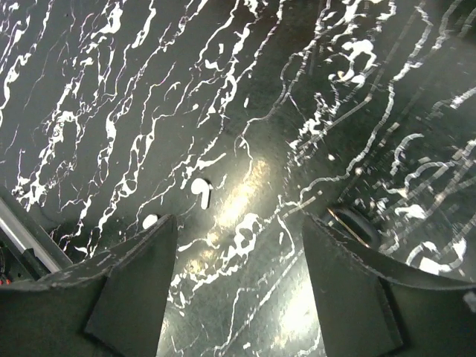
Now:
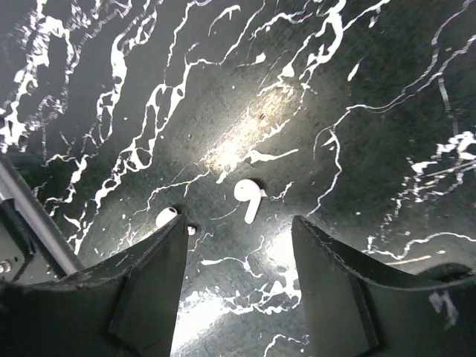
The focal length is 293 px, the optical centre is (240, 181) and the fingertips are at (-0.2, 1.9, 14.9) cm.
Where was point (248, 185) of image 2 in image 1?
[199, 182]
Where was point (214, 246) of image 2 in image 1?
[185, 234]
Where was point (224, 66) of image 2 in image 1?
[176, 115]
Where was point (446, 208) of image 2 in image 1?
[314, 164]
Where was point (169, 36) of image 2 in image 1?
[141, 106]
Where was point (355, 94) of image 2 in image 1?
[250, 113]
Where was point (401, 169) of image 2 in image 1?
[284, 148]
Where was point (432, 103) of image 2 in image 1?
[289, 109]
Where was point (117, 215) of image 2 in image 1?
[115, 233]
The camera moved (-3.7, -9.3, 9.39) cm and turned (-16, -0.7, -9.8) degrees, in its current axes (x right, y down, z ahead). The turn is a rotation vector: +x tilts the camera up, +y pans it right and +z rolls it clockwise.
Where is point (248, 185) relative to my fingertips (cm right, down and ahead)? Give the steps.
In image 1: (199, 182)
Lens distortion: small
Without the rotation = (199, 182) rotated by (16, 0.7, 9.8) degrees = (209, 91)
Shift in y = 91 − 185 = -94 px
Pixels from centre = 91 − 181 = -90 px
Depth = (focal length × move down − pixels from centre × move ahead) ÷ shift = (293 × (-9.3) − (-90) × 9.39) ÷ (-94) = (-2724.9 − (-845.1)) ÷ (-94) = -1879.8 ÷ (-94) = 20.0 cm
Right of the camera = (x − centre x) × depth ÷ focal length = (248 − 240) × 20.0 ÷ 293 = 0.5 cm
Down from the camera = (y − centre y) × depth ÷ focal length = (185 − 181) × 20.0 ÷ 293 = 0.3 cm
From the fingertips = (right, down, depth) − fingertips = (0.5, 0.3, 20.0) − (-0.2, 1.9, 14.9) = (0.7, -1.6, 5.1) cm
Would the fingertips close on that exact spot? no
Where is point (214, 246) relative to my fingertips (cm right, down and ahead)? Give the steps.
In image 1: (185, 234)
Lens distortion: small
Without the rotation = (185, 234) rotated by (16, 0.7, 9.8) degrees = (188, 142)
Shift in y = 142 − 246 = -104 px
Pixels from centre = 142 − 181 = -39 px
Depth = (focal length × move down − pixels from centre × move ahead) ÷ shift = (293 × (-9.3) − (-39) × 9.39) ÷ (-104) = (-2724.9 − (-366.21)) ÷ (-104) = -2358.69 ÷ (-104) = 22.7 cm
Right of the camera = (x − centre x) × depth ÷ focal length = (214 − 240) × 22.7 ÷ 293 = -2.0 cm
Down from the camera = (y − centre y) × depth ÷ focal length = (246 − 181) × 22.7 ÷ 293 = 5.0 cm
From the fingertips = (right, down, depth) − fingertips = (-2.0, 5.0, 22.7) − (-0.2, 1.9, 14.9) = (-1.8, 3.1, 7.8) cm
Would the fingertips close on that exact spot? no
